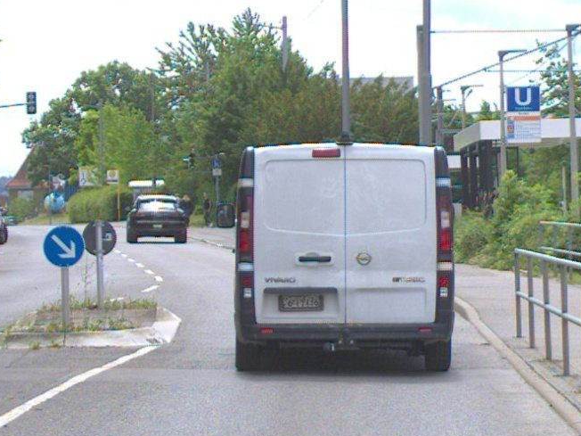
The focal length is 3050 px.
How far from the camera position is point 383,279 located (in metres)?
24.6

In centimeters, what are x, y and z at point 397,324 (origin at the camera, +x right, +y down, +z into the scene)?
(87, 86, 2468)

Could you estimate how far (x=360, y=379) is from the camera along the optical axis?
24.8 m

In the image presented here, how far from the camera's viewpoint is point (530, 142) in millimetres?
64976

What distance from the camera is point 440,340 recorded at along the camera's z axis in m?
24.6

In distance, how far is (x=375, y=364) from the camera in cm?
2679

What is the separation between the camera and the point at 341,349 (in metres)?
24.7

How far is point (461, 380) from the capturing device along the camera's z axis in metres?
24.9

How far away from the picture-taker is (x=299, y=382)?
2421cm

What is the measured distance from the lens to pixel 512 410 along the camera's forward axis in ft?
70.4
